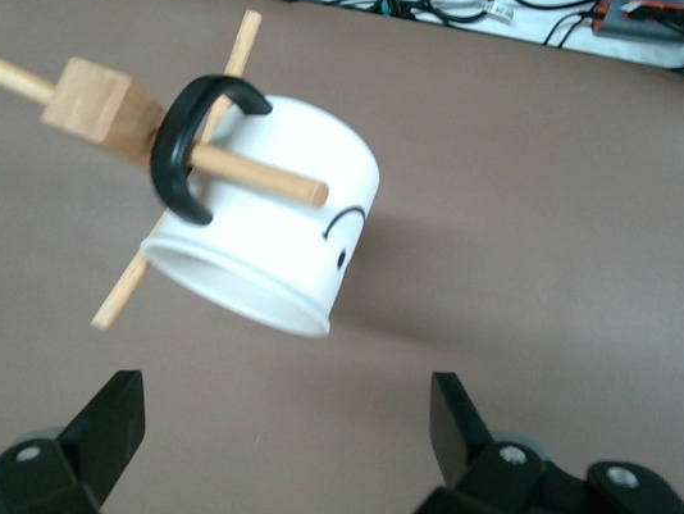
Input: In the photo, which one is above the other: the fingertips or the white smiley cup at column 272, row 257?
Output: The white smiley cup at column 272, row 257
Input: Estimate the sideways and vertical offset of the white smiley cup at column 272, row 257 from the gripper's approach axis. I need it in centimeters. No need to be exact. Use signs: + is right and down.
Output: -1, -4
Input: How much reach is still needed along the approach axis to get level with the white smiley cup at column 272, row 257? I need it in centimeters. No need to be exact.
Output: 4
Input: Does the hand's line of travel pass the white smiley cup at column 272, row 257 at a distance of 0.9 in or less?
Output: Nope
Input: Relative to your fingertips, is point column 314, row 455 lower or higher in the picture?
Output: Lower
